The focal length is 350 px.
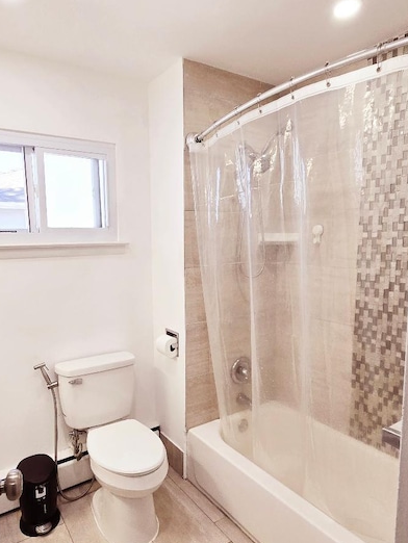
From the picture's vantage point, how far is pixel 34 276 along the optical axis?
181 centimetres

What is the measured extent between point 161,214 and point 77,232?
50cm

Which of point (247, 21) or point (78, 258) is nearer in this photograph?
point (247, 21)

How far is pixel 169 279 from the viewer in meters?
2.10

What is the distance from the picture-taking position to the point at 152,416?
89.5 inches

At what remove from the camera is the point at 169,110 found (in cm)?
200

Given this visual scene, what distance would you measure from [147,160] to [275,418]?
162 cm

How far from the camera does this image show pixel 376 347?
1.65 m

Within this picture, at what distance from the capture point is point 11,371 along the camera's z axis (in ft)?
5.76

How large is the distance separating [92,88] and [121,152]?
1.17 feet

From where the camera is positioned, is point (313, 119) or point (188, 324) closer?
point (313, 119)

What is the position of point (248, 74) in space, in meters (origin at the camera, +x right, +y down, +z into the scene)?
(0.25, -1.14, 2.14)

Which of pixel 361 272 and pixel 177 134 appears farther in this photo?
pixel 177 134

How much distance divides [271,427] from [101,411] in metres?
0.91

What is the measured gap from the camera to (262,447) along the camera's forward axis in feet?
5.95

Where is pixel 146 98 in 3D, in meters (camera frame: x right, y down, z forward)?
(-0.36, -1.04, 2.14)

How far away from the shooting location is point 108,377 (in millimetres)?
1903

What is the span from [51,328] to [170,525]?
1.18m

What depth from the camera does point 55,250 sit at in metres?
1.86

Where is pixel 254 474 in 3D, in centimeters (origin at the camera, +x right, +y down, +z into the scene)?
(23, 95, 163)

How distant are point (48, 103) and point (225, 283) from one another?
1323 mm
